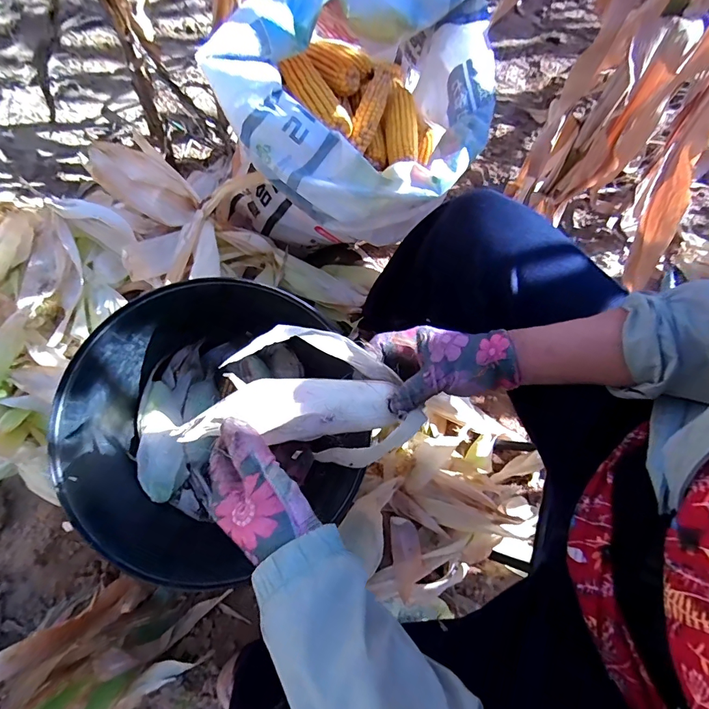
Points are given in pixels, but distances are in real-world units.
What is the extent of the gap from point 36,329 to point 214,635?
53.9cm

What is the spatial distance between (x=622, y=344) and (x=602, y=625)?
214 mm

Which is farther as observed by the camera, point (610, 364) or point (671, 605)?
point (610, 364)

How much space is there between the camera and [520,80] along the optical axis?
3.948 feet

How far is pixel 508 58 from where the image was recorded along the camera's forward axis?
4.060 feet

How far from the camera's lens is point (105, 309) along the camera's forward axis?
2.115ft

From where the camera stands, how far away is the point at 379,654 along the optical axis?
0.222 m

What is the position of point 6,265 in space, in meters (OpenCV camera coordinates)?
(-0.568, -0.145, 0.663)

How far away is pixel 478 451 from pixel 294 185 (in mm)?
512

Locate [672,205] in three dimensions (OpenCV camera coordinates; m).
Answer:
(0.397, -0.186, 0.507)

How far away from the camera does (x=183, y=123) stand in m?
1.016

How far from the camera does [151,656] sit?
606 millimetres

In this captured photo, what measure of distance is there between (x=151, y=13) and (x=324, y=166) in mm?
1208

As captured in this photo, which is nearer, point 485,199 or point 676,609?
point 676,609

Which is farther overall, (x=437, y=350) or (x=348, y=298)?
(x=348, y=298)

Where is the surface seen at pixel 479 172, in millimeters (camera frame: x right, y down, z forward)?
(309, -449, 1004)

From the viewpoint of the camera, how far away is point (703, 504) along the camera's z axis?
0.665ft

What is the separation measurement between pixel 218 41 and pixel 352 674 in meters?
0.605

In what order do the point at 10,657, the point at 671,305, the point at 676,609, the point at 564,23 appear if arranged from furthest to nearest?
the point at 564,23 > the point at 10,657 > the point at 671,305 > the point at 676,609

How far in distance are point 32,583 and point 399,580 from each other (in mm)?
581

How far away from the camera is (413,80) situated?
0.737m

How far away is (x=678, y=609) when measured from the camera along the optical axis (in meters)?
0.206

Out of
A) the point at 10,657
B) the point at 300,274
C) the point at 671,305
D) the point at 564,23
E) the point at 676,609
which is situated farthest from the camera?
the point at 564,23
